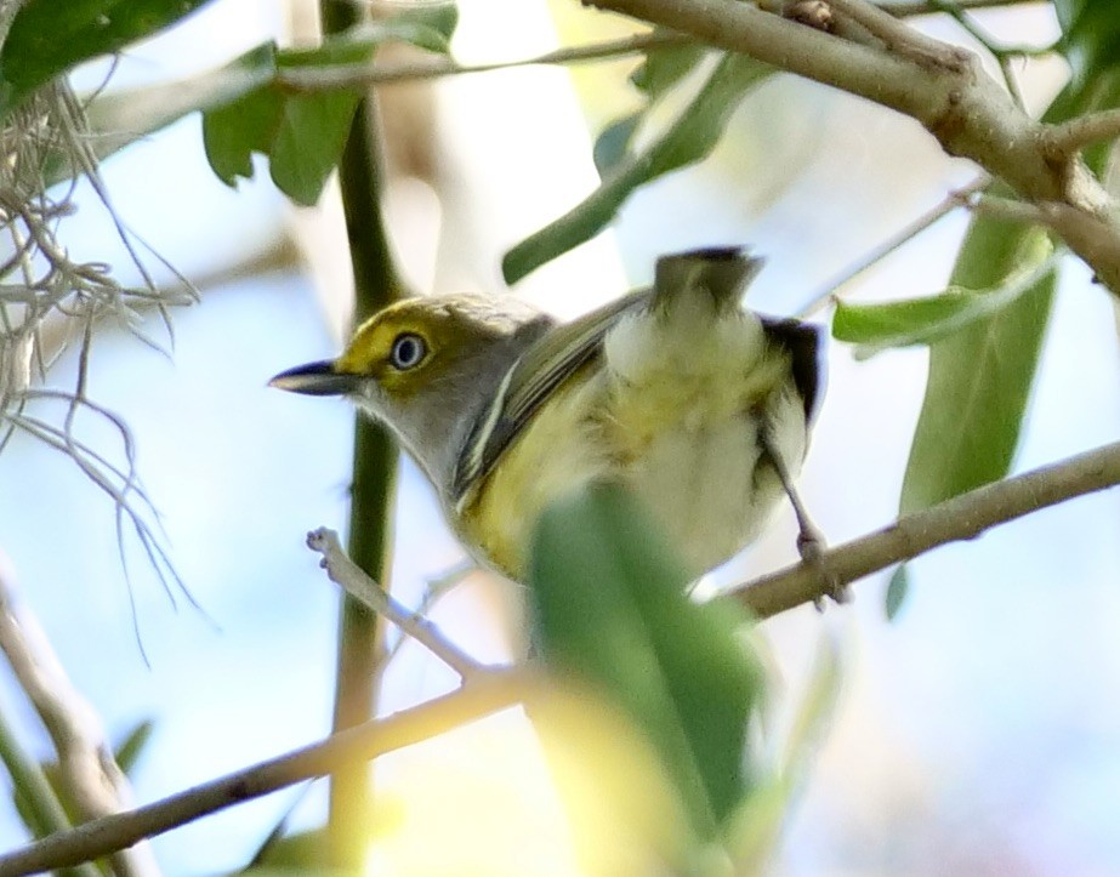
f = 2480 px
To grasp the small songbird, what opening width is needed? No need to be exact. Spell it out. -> five centimetres
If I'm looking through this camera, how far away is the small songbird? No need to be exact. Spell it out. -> forty centimetres
